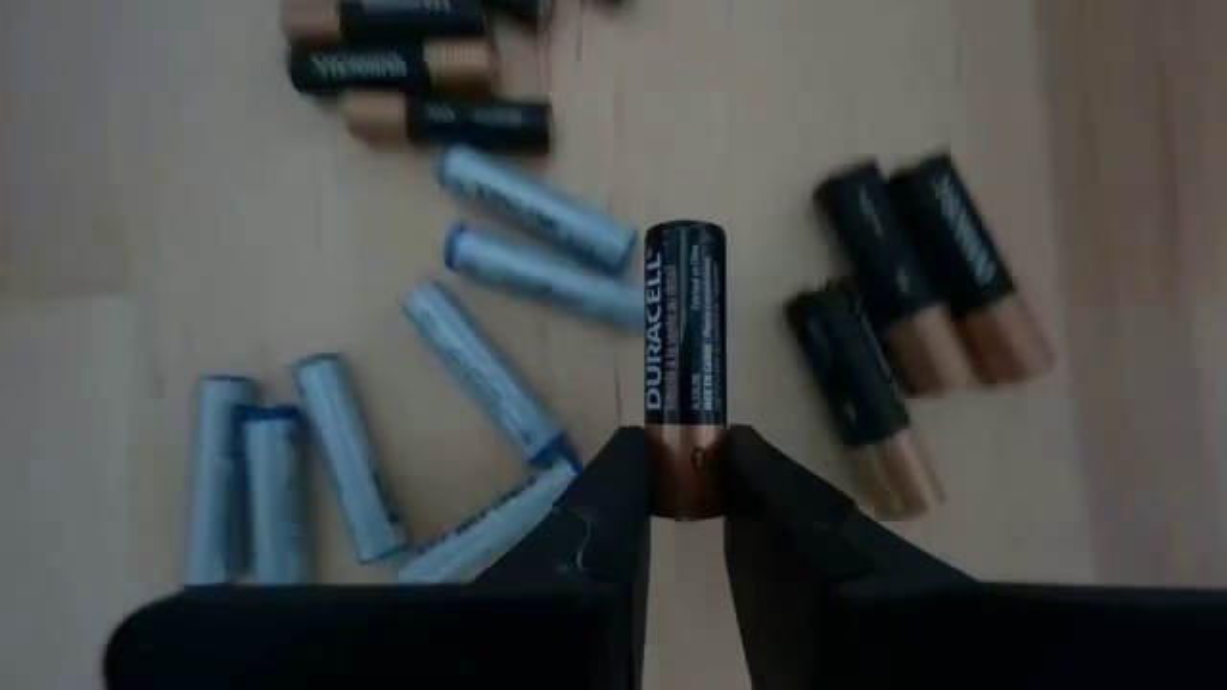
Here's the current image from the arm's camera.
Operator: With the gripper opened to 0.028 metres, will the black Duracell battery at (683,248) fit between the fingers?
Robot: yep
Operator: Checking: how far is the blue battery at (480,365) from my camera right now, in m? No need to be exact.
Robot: about 0.13 metres
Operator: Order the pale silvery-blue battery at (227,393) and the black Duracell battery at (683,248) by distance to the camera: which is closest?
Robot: the black Duracell battery
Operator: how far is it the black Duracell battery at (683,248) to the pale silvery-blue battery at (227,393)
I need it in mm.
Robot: about 96 millimetres
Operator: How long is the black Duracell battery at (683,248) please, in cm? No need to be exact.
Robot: about 5 centimetres
